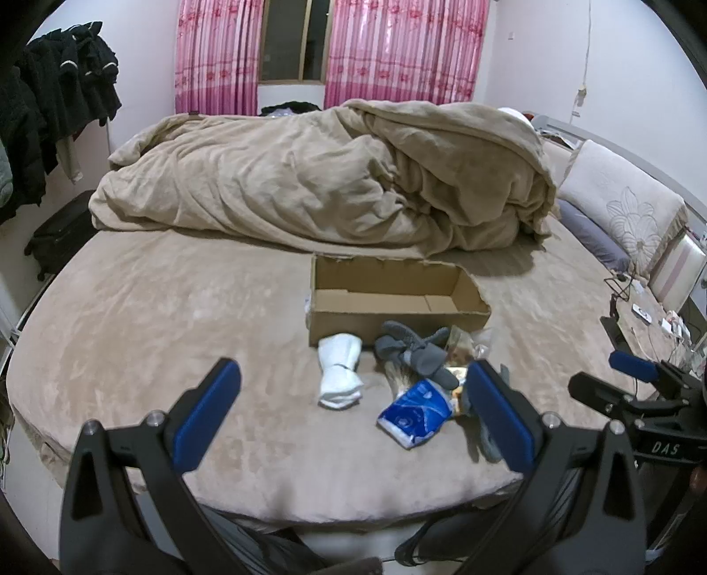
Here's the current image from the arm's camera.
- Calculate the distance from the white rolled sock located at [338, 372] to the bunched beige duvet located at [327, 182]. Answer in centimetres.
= 33.0
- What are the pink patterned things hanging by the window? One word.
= Curtains
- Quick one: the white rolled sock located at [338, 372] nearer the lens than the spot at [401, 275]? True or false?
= true
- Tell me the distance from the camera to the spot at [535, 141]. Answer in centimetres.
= 35.9
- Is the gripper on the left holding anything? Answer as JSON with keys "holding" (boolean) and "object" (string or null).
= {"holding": false, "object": null}
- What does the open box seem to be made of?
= It seems to be made of brown cardboard.
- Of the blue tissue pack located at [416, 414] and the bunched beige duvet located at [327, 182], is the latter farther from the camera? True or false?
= true
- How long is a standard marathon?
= A standard marathon is about 42.2 kilometres long.
